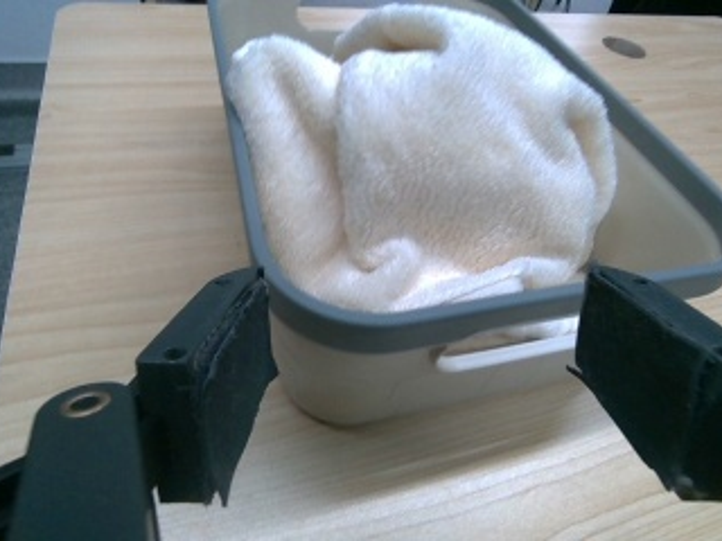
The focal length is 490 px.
(1) As seen in the photo, which lies farther from the camera: the surface at <626, 449> or the surface at <641, 436>?
Solution: That would be the surface at <626, 449>.
(2) If I'm looking through this camera, how far away is the surface at <720, 91>?
Solution: It's 48.2 cm away.
(3) What depth does the camera see the surface at <511, 208> at?
Solution: Roughly 18.4 cm.
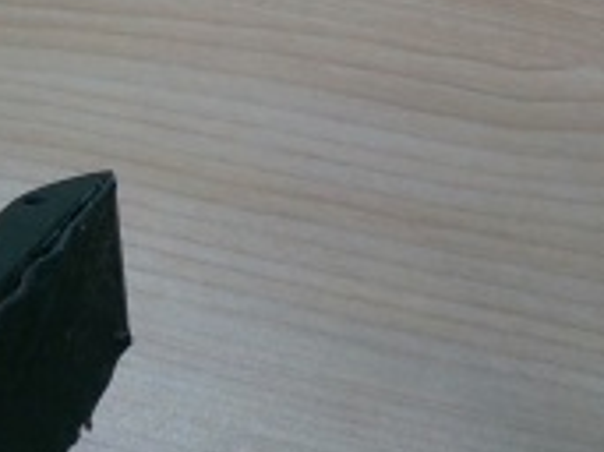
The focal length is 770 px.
(4) As seen in the photo, which lies farther from the camera: the surface at <44, 40> or the surface at <365, 450>?
Solution: That would be the surface at <44, 40>.
(5) If I'm looking through this camera, how far away is the surface at <376, 167>?
Solution: It's 16.1 cm away.
(6) What depth does the camera see the surface at <217, 361> at?
Solution: Roughly 14.2 cm.
